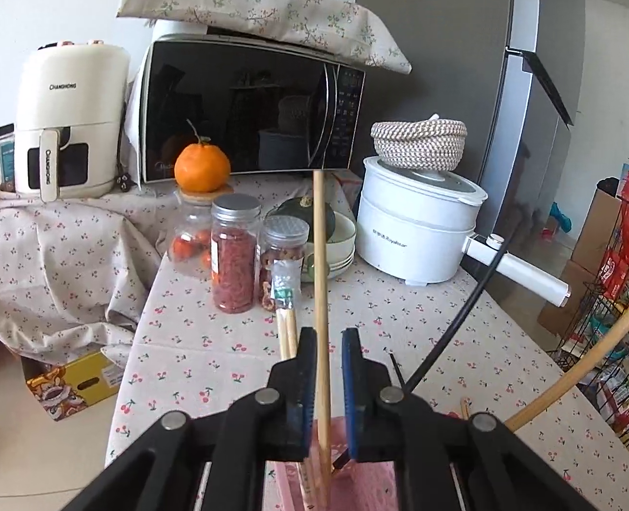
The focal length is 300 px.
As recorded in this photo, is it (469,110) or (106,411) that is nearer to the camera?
(106,411)

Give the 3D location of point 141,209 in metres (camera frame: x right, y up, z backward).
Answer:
(-0.310, 0.083, -0.472)

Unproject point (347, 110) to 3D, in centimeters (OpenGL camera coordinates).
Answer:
(6.9, 31.5, -59.8)

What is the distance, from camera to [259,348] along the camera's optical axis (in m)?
0.34

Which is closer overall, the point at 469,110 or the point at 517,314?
the point at 469,110

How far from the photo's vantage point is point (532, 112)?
48.5cm

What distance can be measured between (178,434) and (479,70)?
2.524ft

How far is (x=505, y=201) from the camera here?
0.57 metres

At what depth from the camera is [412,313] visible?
43.8 centimetres

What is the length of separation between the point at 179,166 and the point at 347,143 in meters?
0.39

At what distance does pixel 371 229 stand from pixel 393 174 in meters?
0.10

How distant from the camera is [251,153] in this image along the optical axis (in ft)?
1.77

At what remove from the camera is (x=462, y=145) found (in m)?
0.45

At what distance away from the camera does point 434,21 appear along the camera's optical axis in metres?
0.56

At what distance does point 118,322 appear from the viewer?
0.50 meters

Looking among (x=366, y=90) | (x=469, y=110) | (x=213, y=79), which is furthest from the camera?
(x=366, y=90)

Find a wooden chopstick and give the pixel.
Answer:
[320, 296]

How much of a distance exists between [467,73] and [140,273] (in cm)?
81.7
